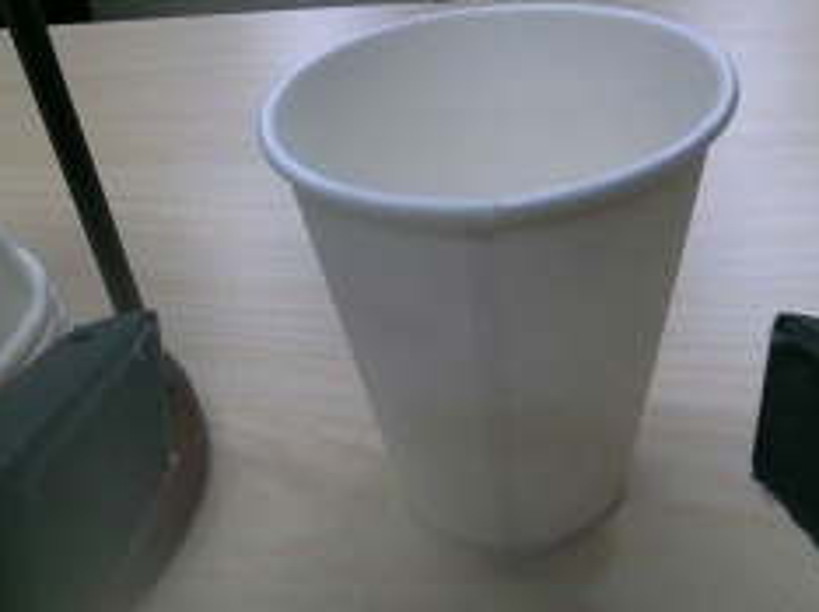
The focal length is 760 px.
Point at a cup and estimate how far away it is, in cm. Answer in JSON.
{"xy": [502, 260], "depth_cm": 10.1}
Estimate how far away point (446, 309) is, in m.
0.110
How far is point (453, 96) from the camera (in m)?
0.154
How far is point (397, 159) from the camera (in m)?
0.154
